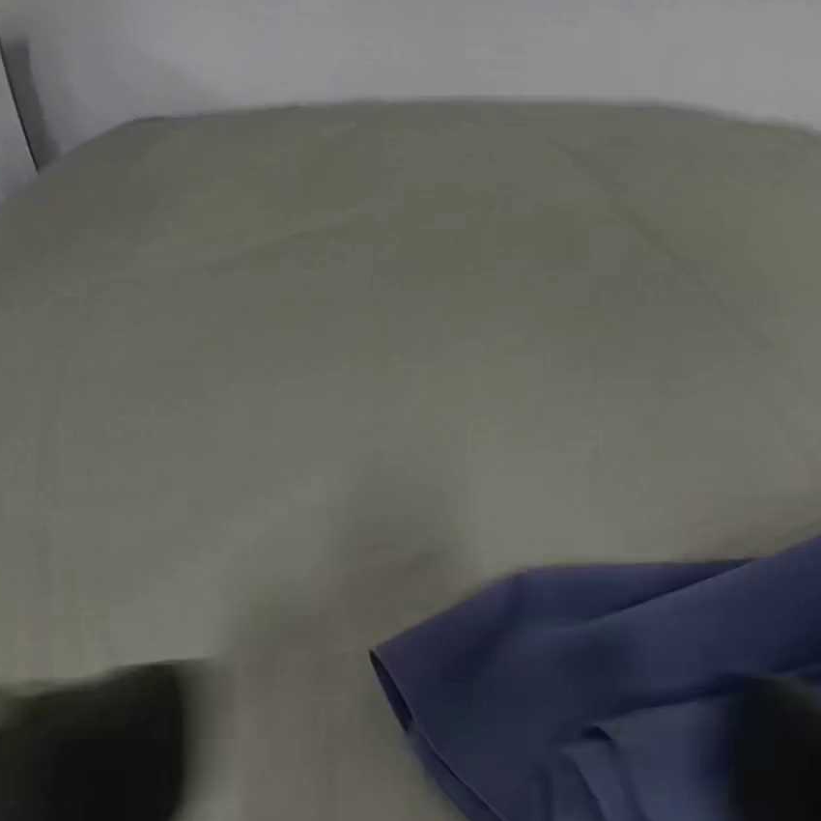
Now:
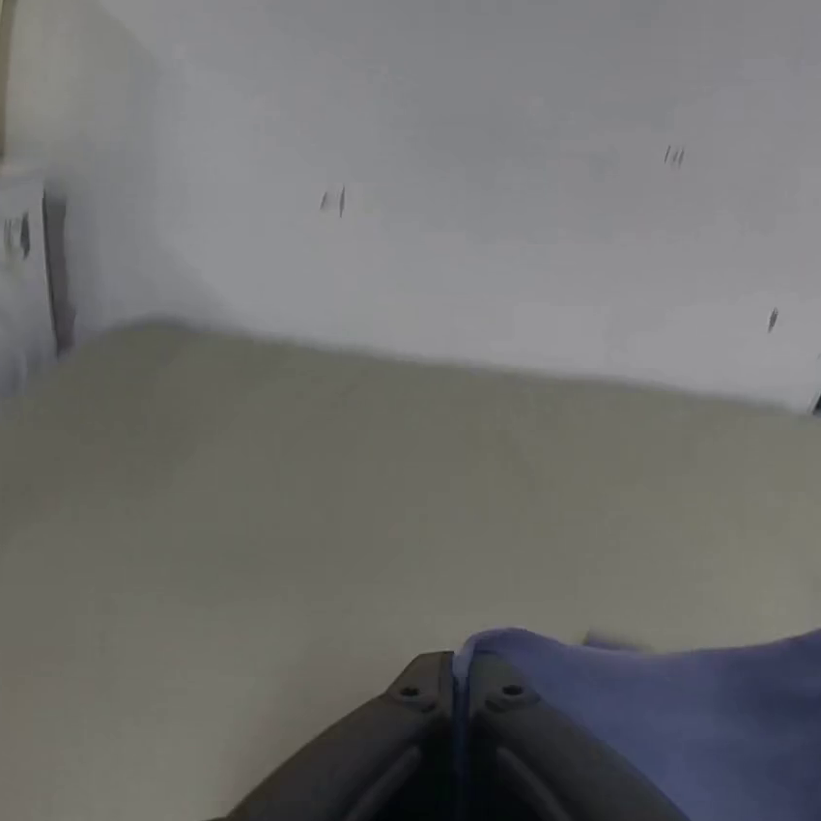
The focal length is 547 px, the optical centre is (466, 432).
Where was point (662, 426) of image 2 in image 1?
[746, 145]
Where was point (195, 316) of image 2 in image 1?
[186, 113]
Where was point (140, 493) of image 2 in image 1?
[112, 257]
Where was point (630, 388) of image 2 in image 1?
[699, 116]
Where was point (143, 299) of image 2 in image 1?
[126, 112]
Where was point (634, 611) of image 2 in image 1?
[775, 305]
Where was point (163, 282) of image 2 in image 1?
[145, 86]
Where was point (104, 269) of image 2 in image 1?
[79, 94]
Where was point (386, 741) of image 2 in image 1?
on the gripper
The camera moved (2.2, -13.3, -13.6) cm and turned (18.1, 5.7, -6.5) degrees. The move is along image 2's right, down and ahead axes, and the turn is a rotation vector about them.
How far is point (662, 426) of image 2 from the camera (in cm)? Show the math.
Same point in image 1: (746, 145)
Lens distortion: too large to triangulate
Depth by eye ≈ 92.7 cm
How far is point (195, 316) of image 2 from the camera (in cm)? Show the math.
Same point in image 1: (186, 113)
Lens distortion: too large to triangulate
Depth by eye ≈ 106.4 cm
